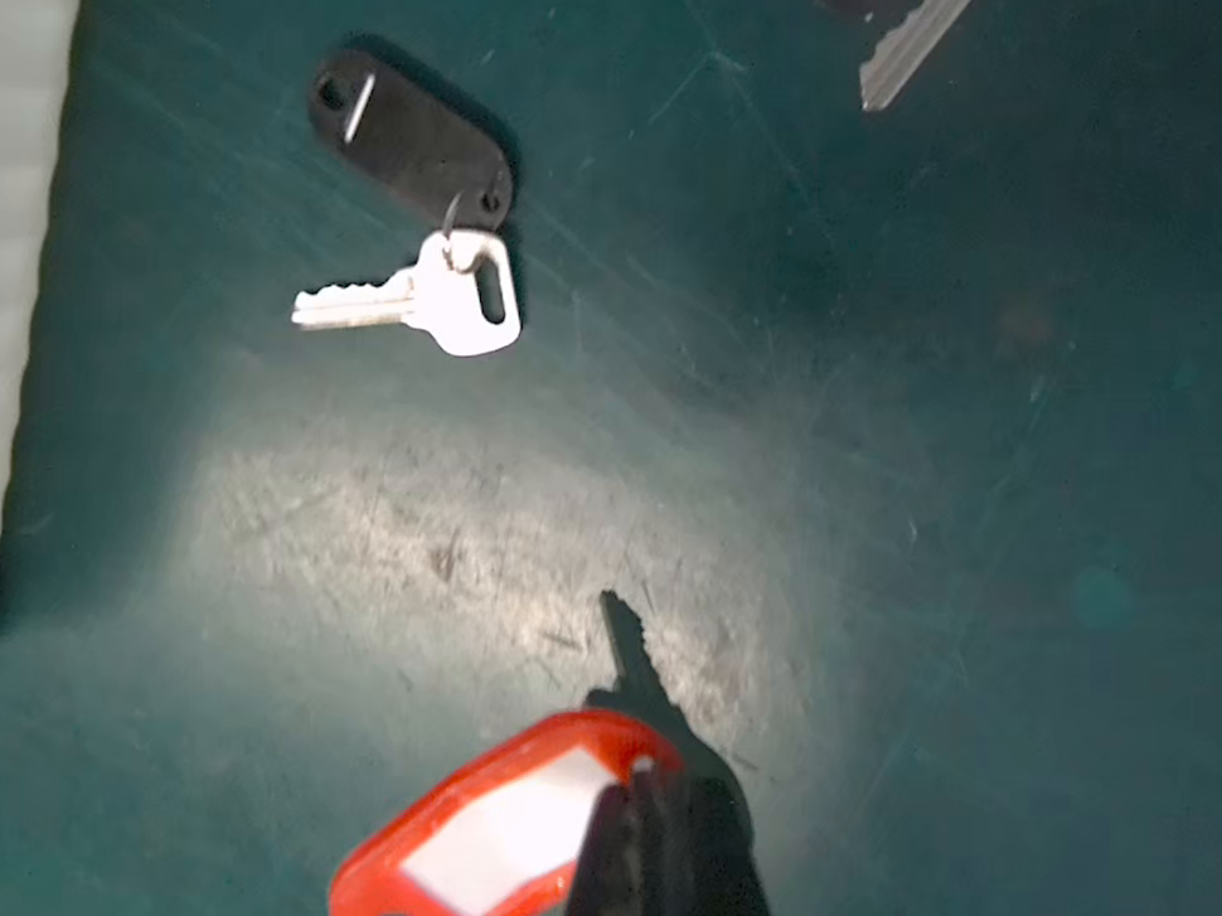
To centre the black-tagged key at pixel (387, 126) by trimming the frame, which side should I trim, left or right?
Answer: right
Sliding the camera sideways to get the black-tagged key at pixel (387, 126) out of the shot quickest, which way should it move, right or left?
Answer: right
